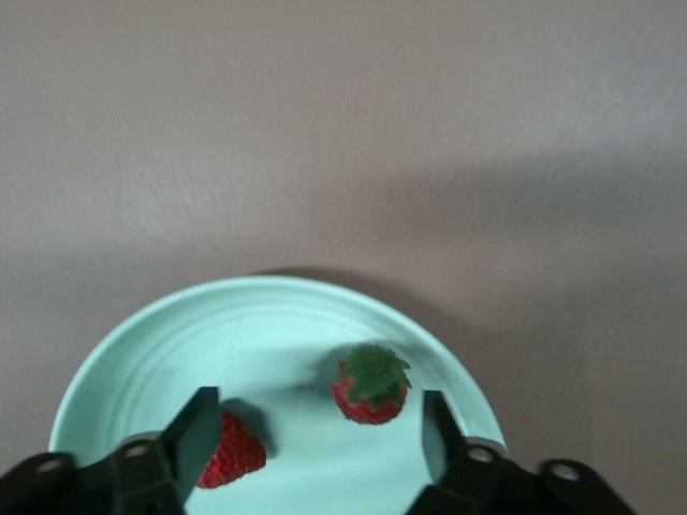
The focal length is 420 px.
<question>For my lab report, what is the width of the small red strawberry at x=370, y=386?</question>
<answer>about 1.1 inches</answer>
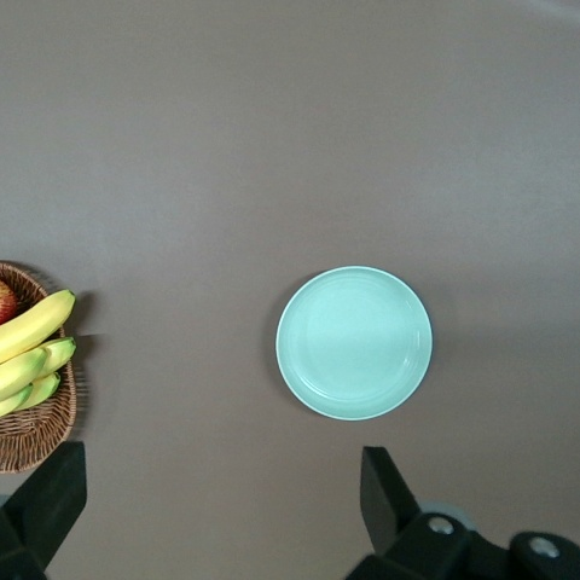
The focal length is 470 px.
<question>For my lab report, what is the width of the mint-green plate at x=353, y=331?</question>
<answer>about 7.8 inches</answer>
